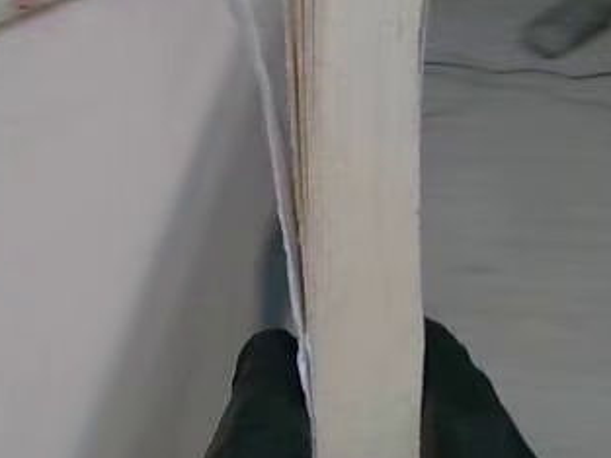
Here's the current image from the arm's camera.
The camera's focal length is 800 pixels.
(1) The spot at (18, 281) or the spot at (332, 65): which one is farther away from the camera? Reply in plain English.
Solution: I'd go with the spot at (18, 281).
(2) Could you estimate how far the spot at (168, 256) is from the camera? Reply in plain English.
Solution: 56.9 centimetres, roughly.
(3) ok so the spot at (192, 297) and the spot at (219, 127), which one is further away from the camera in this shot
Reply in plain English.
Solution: The spot at (219, 127) is deeper.
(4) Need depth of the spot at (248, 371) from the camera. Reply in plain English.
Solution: The camera is 9.2 centimetres from the spot at (248, 371).
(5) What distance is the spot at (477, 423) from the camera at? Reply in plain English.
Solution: The depth is 7.1 centimetres.
